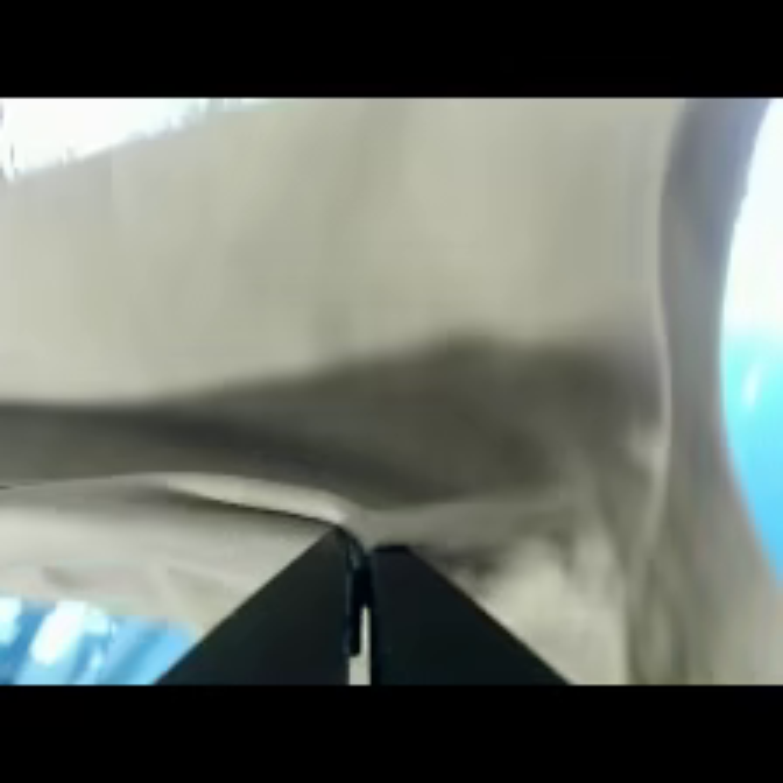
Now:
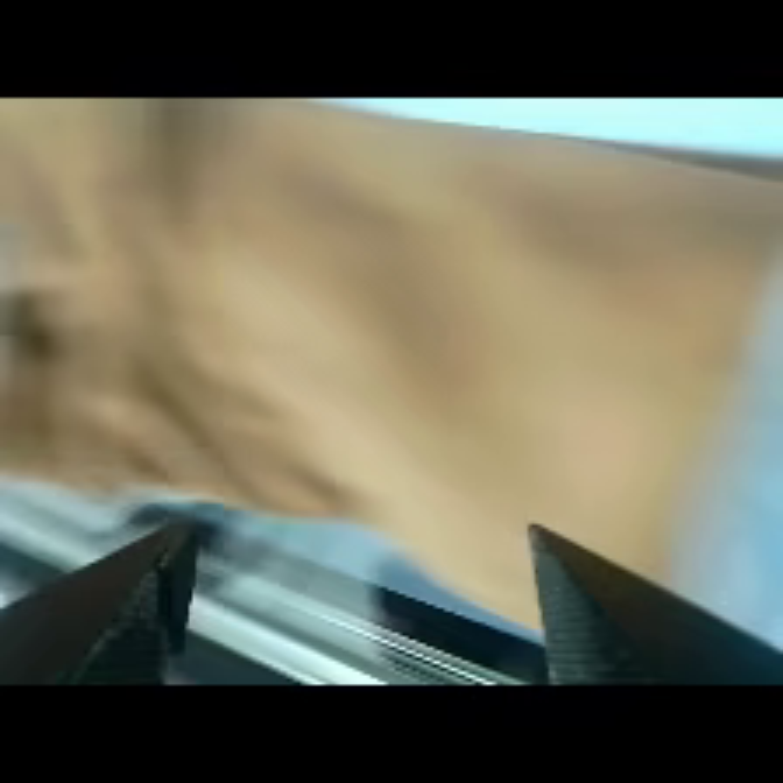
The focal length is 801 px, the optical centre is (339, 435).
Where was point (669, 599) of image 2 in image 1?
on the gripper
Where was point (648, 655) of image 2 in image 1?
on the gripper
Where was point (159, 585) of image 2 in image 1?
on the gripper
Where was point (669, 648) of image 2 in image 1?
on the gripper
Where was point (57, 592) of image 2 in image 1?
on the gripper
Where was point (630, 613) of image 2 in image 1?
on the gripper
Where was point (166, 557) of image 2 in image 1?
on the gripper
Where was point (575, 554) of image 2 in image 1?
on the gripper
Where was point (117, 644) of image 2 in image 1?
on the gripper
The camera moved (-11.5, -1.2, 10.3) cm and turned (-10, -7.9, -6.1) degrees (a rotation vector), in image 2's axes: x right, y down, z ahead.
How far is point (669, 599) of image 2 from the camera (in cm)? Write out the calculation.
In image 1: it moves with the camera, so can't triangulate
Depth by eye: about 12.8 cm
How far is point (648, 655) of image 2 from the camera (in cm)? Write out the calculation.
In image 1: it moves with the camera, so can't triangulate
Depth by eye: about 11.4 cm
